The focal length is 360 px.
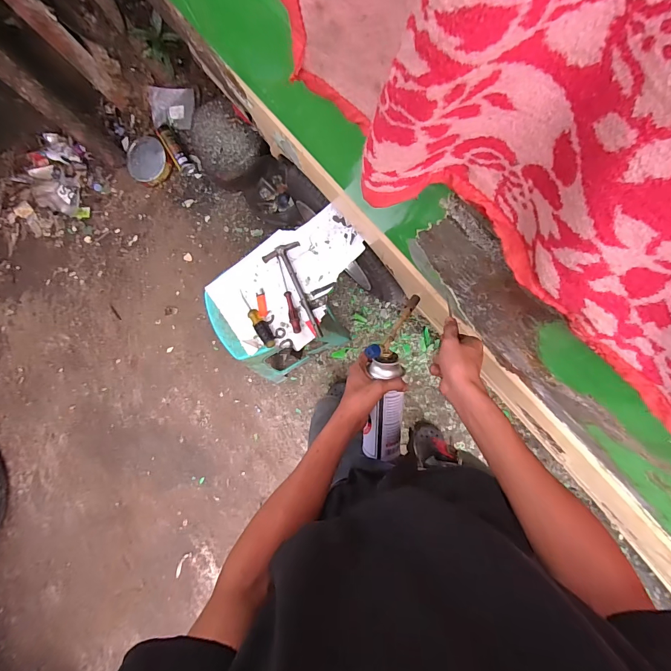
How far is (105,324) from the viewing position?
4.884 ft

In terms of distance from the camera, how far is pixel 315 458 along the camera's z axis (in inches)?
18.82

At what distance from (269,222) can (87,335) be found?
2.932 feet

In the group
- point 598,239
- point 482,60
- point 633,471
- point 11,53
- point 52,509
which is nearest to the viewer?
point 482,60

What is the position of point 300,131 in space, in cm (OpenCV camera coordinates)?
(-12.1, -70.3, 120.8)

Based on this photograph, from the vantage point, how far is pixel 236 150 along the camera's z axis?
51.96 inches

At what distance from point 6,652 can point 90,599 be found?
396mm

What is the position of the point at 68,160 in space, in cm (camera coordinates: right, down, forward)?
(-113.9, -74.7, 149.6)

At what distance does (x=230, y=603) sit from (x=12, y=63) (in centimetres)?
168.6

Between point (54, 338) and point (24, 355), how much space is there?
15.4 centimetres

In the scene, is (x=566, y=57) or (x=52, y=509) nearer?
(x=566, y=57)

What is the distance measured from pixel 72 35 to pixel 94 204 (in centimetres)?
57.7

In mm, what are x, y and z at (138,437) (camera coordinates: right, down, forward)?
(-777, 400, 1421)

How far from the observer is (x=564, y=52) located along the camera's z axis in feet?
0.693

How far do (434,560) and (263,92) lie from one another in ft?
4.216

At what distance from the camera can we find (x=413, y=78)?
0.229 metres

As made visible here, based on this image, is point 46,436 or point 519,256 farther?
point 46,436

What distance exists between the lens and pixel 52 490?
1.443 meters

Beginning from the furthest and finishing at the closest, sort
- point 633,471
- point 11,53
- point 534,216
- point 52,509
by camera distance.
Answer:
point 52,509, point 11,53, point 633,471, point 534,216

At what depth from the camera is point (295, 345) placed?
35.30 inches

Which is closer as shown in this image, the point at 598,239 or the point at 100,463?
the point at 598,239

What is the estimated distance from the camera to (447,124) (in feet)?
0.886

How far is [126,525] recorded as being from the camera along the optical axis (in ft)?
4.604
